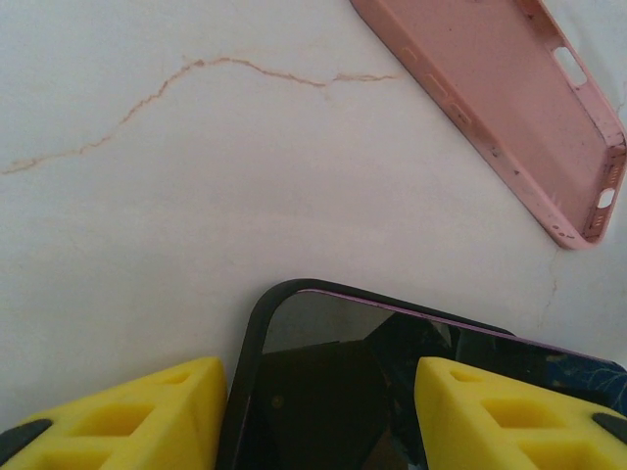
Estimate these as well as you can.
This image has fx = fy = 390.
checking depth order, the surface at (109, 94) or the pink case @ (509, 88) nearer the camera?
a. the surface at (109, 94)
b. the pink case @ (509, 88)
Answer:
a.
the surface at (380, 258) further than 0.2m from cam
a. No
b. Yes
Answer:
a.
What's nearer the camera in this picture, the surface at (71, 385) or the surface at (338, 274)?
a. the surface at (338, 274)
b. the surface at (71, 385)
Answer:
b.
Along the viewing direction, how far away is the surface at (254, 68)?
a. 0.073m
b. 0.031m
c. 0.111m
d. 0.048m
Answer:
c.
Which of the surface at (316, 30) and the surface at (315, 418) is at the greater distance from the camera?
a. the surface at (316, 30)
b. the surface at (315, 418)
Answer:
a.
